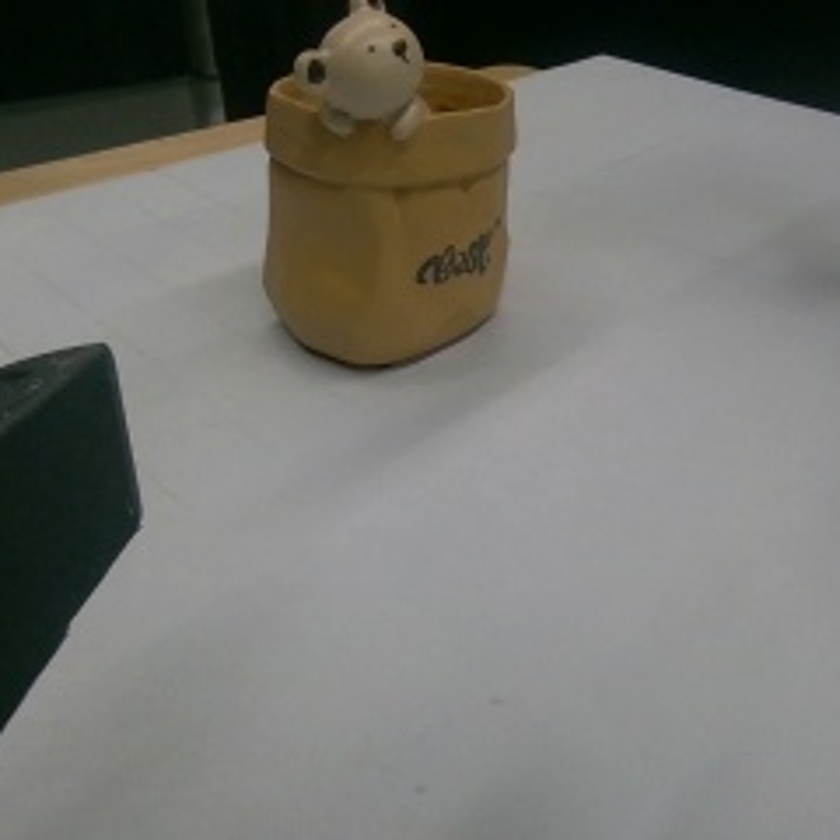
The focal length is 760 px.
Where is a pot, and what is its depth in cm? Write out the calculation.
Position in the image: (386, 218)
Opposite edges: (272, 181), (510, 186)
Span in the image = sqrt((510 - 272)^2 + (186 - 181)^2) = 238 px
Physical span: about 7.4 cm
Depth = focal length * physical span / span in the image = 760 * 7.4 / 238 = 23.6 cm
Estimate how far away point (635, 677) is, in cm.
16.0
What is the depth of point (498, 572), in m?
0.182
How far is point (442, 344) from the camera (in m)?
0.255
